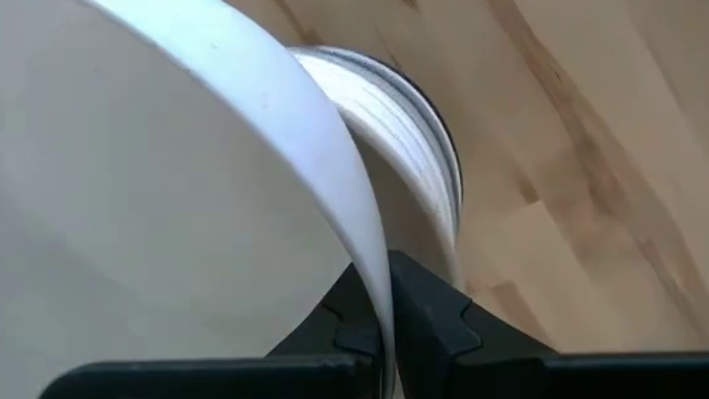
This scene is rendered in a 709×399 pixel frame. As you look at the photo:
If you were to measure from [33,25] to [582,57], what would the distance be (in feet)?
0.837

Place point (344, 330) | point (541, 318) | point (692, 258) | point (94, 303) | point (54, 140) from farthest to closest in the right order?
point (541, 318)
point (692, 258)
point (94, 303)
point (54, 140)
point (344, 330)

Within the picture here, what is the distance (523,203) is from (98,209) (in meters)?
0.243

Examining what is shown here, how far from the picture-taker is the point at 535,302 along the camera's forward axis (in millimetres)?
300

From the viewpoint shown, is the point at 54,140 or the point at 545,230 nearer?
the point at 54,140

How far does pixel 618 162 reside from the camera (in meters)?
0.254

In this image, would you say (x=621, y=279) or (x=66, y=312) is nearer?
(x=66, y=312)

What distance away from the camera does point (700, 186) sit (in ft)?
0.805

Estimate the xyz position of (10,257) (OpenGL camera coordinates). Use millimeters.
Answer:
(-111, -19, -134)

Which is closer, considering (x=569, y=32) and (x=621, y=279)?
(x=569, y=32)

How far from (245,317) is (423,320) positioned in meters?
0.081

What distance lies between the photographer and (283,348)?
0.060 metres

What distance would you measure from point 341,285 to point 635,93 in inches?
9.40

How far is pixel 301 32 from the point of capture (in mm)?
282

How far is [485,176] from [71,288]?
23.4cm

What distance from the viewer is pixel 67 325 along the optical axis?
0.140 metres

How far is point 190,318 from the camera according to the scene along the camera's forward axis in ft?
0.467

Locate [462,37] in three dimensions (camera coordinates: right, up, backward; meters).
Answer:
(0.066, 0.099, -0.256)

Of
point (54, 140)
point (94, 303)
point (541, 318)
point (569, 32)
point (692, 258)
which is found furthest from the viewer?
point (541, 318)

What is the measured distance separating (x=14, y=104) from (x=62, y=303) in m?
0.066

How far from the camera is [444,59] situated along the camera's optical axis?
26.2 centimetres

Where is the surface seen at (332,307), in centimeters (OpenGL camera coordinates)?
(-0.4, -1.9, -7.3)

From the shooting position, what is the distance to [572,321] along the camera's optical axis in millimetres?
296
